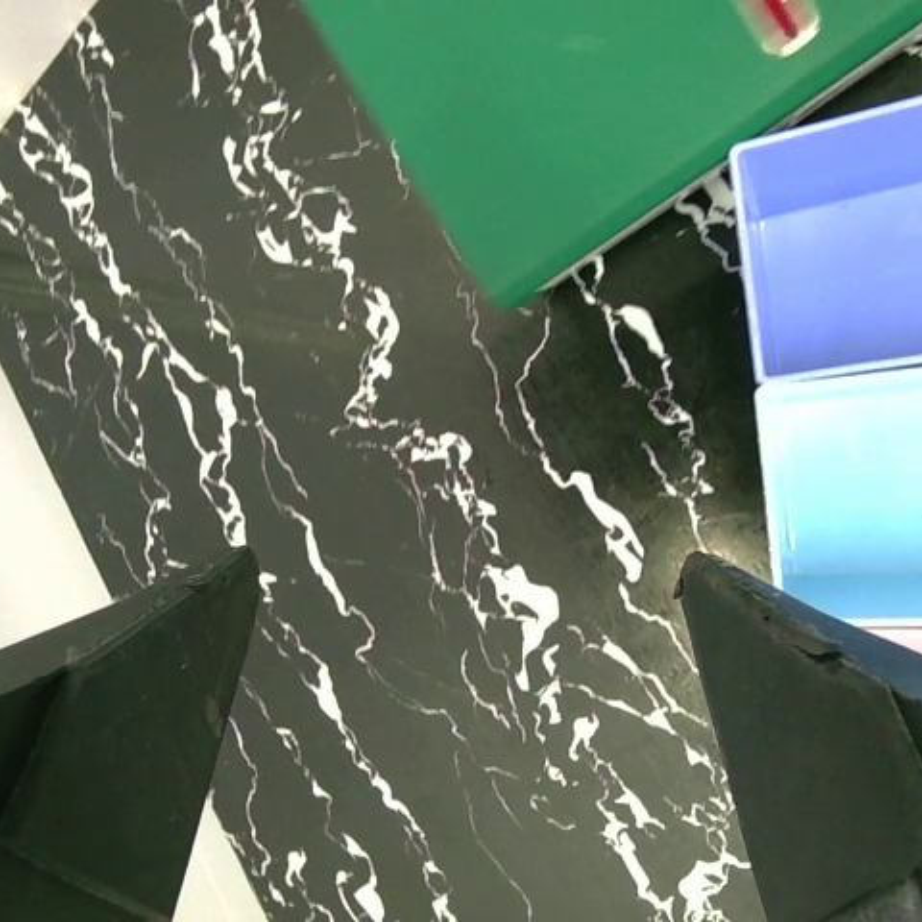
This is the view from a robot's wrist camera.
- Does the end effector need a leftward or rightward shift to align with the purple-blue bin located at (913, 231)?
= right
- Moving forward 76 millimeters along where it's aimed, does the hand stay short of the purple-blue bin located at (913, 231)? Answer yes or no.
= yes
